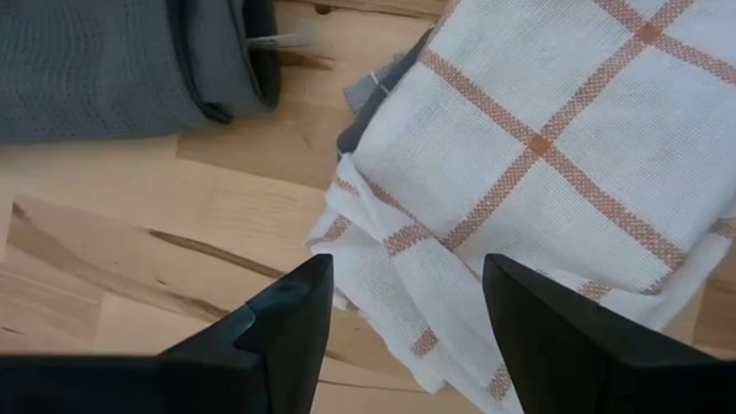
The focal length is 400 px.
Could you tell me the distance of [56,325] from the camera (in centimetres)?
24.9

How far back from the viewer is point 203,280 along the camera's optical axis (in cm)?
23.0

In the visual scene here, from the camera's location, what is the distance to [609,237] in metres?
0.137

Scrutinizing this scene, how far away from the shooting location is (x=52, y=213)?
247 mm

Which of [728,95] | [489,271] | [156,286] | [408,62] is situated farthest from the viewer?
[156,286]

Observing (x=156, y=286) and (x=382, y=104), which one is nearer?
(x=382, y=104)

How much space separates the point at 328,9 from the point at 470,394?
7.67 inches

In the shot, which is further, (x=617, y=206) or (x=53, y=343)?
(x=53, y=343)

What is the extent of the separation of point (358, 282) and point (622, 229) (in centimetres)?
9.8

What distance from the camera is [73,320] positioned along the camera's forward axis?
0.810ft

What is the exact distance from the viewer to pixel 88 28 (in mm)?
204

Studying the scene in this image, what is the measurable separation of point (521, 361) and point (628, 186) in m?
0.085

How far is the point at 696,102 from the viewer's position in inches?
5.19

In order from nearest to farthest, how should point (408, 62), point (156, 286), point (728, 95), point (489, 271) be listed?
point (489, 271)
point (728, 95)
point (408, 62)
point (156, 286)

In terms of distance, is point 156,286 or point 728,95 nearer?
point 728,95

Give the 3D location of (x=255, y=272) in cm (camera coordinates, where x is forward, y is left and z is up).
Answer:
(22.4, 6.2, -3.6)

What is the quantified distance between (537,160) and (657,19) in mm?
64

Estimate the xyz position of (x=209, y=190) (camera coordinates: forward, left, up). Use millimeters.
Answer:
(227, 88, 9)

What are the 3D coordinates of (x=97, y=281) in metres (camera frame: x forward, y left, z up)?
(0.243, 0.161, -0.044)

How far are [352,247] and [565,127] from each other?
9.3cm

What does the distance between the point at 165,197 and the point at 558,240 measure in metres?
0.205

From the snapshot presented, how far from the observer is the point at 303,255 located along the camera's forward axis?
0.219 metres

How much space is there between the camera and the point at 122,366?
0.035 meters
